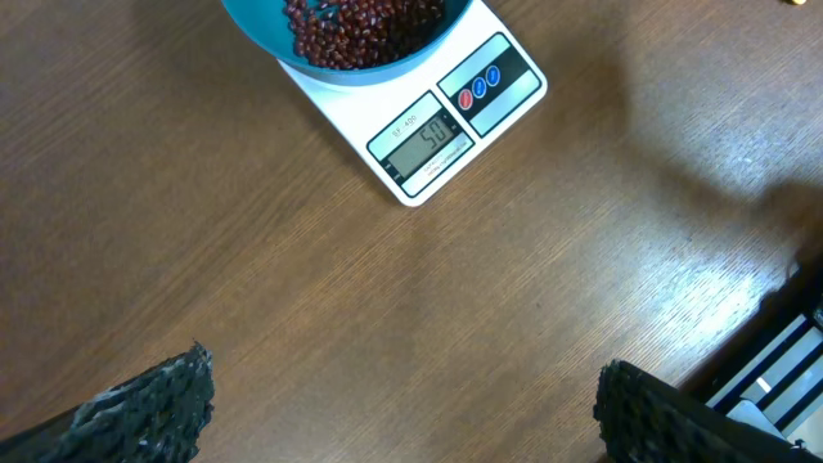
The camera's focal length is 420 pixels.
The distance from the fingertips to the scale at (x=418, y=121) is 26 centimetres.
